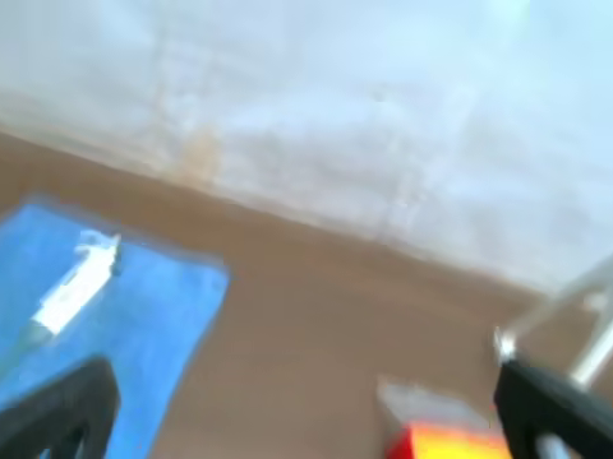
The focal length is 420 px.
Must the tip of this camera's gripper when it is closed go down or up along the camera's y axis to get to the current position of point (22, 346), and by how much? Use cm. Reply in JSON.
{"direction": "down", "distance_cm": 8.1}

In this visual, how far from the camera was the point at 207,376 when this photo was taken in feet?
1.467

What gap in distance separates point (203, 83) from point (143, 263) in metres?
0.288

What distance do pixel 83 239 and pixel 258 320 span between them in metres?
0.255

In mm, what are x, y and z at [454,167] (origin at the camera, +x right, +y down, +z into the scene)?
(244, -103, 692)

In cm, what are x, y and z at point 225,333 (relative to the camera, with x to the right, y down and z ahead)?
(-9.9, 12.6, 50.0)

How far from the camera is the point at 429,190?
714 millimetres

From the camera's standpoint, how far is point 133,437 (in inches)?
14.66

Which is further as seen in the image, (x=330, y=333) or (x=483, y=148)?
(x=483, y=148)

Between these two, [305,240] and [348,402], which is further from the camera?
[305,240]

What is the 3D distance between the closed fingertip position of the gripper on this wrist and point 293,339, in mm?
444

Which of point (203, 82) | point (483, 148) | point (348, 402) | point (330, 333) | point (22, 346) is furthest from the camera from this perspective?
point (483, 148)

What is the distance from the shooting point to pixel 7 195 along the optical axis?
1.831 feet

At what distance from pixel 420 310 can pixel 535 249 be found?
11.30 inches

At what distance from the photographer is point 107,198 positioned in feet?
2.056

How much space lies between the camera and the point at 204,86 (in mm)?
629

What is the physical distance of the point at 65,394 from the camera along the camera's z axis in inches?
3.12

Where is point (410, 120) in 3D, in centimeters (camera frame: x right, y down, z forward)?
(16.3, -17.1, 65.3)

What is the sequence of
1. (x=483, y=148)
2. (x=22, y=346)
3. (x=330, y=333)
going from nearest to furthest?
(x=22, y=346) → (x=330, y=333) → (x=483, y=148)

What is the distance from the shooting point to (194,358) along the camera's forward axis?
0.459 meters

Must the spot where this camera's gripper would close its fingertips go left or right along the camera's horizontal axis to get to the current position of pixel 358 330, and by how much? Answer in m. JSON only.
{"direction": "right", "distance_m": 0.074}

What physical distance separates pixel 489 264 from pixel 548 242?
4.26 inches

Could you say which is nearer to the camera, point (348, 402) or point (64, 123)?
point (348, 402)

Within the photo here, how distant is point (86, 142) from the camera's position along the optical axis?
0.679 metres

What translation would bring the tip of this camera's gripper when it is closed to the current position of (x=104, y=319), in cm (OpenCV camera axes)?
(-22.5, 6.5, 36.0)

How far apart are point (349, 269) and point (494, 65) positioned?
0.375m

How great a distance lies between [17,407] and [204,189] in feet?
2.195
